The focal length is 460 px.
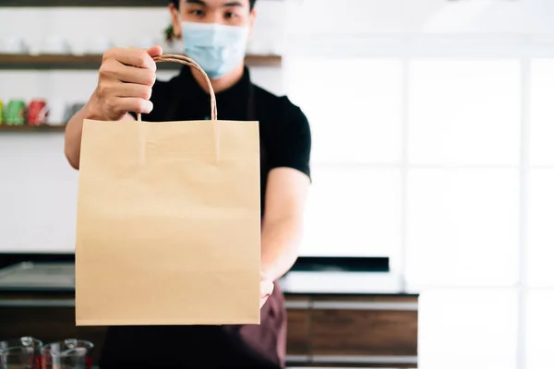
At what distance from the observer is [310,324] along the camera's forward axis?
2018 millimetres

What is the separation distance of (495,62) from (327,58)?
112 cm

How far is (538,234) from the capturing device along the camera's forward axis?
3.10 meters

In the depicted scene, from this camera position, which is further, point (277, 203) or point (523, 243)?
point (523, 243)

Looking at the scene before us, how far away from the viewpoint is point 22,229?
2711 millimetres

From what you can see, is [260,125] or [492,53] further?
[492,53]

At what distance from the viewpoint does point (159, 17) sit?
2660mm

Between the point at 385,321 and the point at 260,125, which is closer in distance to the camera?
the point at 260,125

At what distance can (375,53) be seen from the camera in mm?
2914

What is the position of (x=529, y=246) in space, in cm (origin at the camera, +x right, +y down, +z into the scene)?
(171, 42, 308)

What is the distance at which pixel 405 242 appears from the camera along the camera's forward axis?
9.84ft

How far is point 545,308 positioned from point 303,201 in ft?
8.92

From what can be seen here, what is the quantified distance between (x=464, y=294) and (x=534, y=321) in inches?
20.9

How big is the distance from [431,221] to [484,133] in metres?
0.68

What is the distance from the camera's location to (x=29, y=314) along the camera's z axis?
6.67 ft

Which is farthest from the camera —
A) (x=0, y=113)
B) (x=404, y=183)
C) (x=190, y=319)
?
(x=404, y=183)

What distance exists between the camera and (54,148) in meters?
2.72

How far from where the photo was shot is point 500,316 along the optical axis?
313cm

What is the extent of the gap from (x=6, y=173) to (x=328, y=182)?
6.46 feet

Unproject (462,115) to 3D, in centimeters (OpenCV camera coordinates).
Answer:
(121, -45, 299)

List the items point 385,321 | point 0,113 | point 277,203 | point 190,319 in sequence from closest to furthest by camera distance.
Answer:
point 190,319, point 277,203, point 385,321, point 0,113

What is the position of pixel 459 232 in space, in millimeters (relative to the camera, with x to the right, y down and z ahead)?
(1231, 327, 3078)

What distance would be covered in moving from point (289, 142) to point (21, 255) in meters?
2.09
